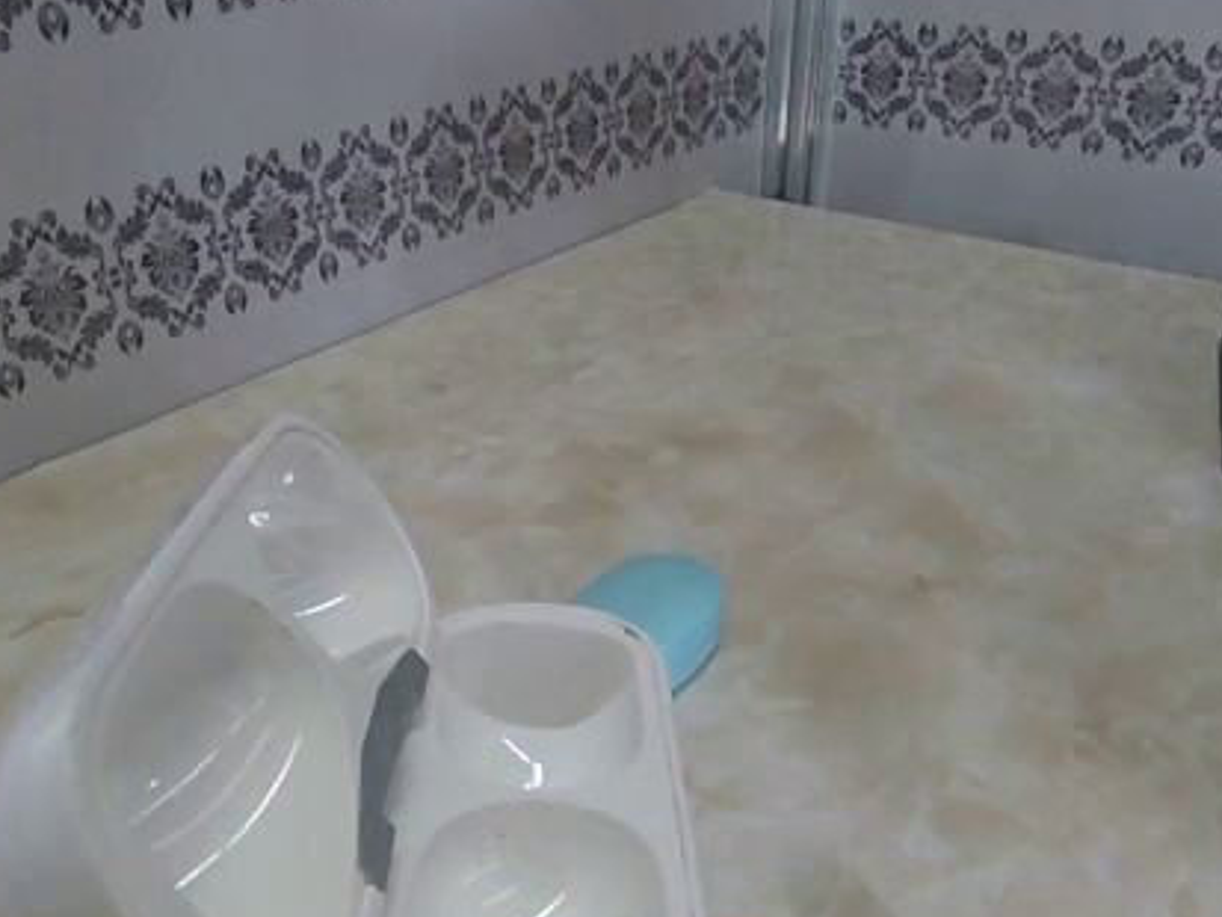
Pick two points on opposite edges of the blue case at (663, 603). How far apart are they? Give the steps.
True span: about 4.2 cm
Endpoints: (619, 564), (714, 648)
Apparent span = sqrt((714 - 619)^2 + (648 - 564)^2) = 127 px
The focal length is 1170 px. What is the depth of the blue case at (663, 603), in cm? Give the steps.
Depth = focal length * true span / apparent span = 1170 * 4.2 / 127 = 38.7 cm
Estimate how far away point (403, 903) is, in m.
0.068
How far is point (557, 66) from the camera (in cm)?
68.0
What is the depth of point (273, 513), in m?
0.086
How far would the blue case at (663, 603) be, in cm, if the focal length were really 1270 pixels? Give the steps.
Depth = focal length * true span / apparent span = 1270 * 4.2 / 127 = 42.0 cm
